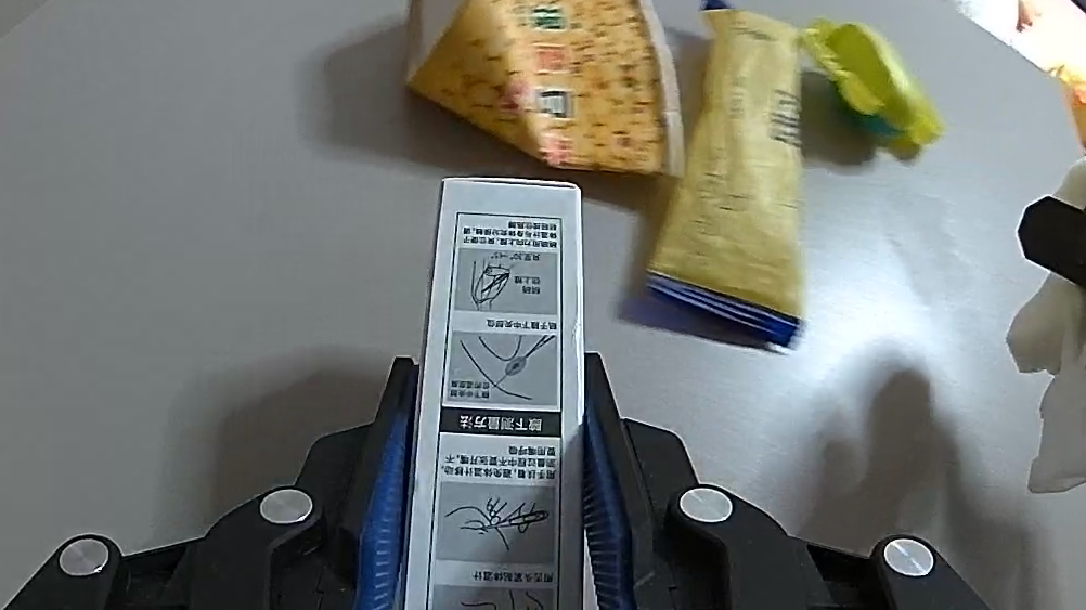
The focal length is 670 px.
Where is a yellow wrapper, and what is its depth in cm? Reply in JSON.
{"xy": [547, 51], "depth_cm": 21.5}
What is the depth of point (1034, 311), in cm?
15.6
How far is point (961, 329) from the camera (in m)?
0.195
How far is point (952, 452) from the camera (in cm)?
16.5
